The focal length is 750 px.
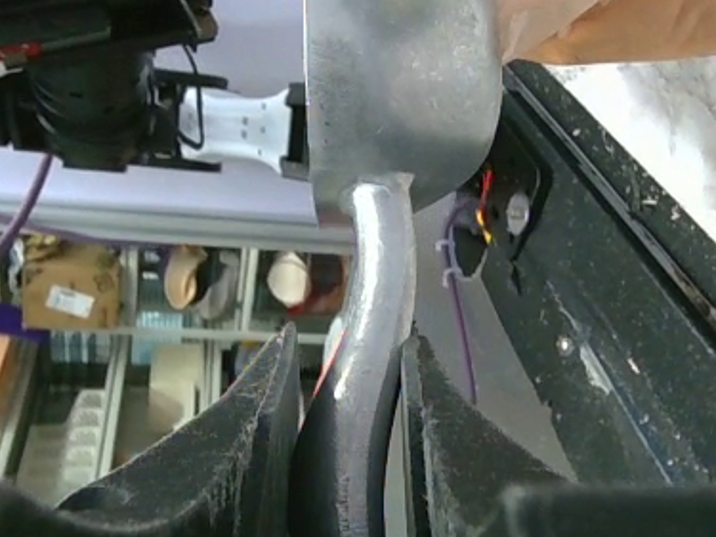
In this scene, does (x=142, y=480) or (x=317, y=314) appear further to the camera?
(x=317, y=314)

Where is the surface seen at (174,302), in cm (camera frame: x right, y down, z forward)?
(-61.6, 11.4, 255.2)

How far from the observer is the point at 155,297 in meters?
2.708

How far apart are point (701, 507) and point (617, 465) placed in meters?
0.367

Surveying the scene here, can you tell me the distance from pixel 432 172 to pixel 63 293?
98.90 inches

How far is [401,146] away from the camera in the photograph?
0.150 meters

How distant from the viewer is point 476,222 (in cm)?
58.0

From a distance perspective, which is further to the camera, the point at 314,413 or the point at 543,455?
the point at 543,455

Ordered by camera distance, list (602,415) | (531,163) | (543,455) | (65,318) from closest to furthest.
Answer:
(602,415) → (543,455) → (531,163) → (65,318)

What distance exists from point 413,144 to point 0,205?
2.443 feet

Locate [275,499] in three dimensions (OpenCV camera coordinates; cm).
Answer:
(-1.0, 2.9, 9.5)

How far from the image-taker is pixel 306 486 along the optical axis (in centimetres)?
11.7

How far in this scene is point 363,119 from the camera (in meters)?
0.146

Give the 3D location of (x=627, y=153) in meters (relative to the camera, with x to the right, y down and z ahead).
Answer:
(0.140, -0.060, 0.382)

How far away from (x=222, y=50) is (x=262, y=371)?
695 mm

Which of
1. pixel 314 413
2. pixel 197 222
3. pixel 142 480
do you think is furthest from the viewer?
pixel 197 222

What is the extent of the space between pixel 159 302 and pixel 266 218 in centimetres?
196.0

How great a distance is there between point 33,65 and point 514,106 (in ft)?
1.050

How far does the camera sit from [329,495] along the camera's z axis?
0.376 feet

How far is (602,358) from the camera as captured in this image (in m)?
0.393

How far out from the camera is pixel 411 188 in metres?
0.155

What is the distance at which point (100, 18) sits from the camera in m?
0.304

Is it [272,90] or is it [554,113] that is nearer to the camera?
[554,113]
